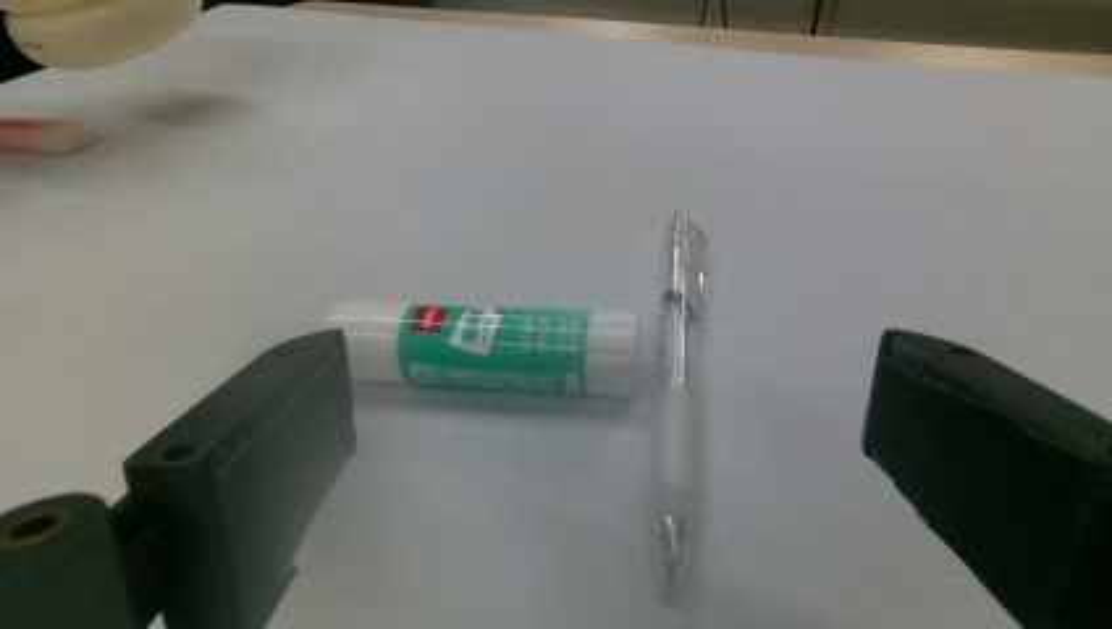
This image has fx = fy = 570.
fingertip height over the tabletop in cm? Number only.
5.5
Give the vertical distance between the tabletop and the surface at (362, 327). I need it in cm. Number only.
2.2
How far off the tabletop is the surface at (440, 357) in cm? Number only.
1.6
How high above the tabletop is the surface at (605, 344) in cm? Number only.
2.1
